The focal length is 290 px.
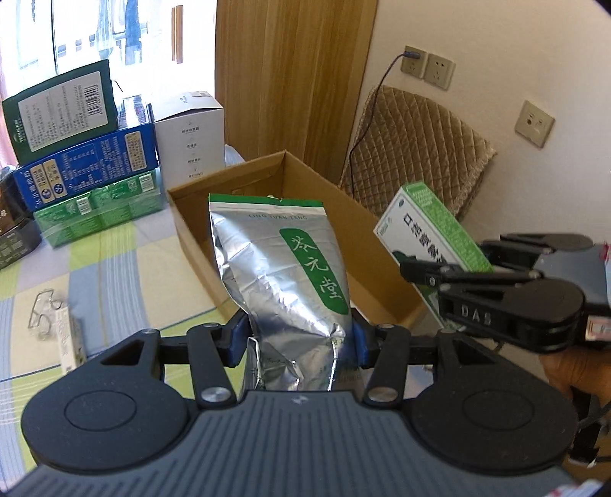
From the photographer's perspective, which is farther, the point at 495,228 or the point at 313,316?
the point at 495,228

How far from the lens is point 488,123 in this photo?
0.577 metres

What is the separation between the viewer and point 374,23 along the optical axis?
2.299 ft

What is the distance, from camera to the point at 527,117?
47.4cm

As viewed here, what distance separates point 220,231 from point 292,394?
9.3cm

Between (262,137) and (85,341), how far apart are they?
2.326 feet

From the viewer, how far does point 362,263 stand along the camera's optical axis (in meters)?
0.442

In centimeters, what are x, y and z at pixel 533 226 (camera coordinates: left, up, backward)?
(-57.4, 6.7, -56.9)

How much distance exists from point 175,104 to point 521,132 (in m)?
0.765

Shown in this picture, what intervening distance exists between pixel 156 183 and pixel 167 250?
0.445 feet

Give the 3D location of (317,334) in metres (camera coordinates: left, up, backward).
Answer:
(-0.004, -0.033, -0.116)

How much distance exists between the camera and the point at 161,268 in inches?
16.92

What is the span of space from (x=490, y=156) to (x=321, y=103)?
1.740ft

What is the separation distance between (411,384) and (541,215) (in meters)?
0.549

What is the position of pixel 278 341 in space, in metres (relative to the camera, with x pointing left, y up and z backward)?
(0.012, -0.037, -0.119)

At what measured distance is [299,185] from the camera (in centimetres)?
48.3

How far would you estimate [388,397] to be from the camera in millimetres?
62

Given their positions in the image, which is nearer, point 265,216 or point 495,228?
point 265,216

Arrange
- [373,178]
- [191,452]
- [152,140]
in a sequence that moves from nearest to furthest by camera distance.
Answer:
[191,452] → [152,140] → [373,178]

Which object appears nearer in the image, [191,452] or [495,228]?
[191,452]

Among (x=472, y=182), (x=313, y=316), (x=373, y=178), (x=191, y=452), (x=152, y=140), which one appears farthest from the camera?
(x=373, y=178)

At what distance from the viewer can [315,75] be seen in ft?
2.437

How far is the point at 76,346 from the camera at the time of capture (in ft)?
0.961
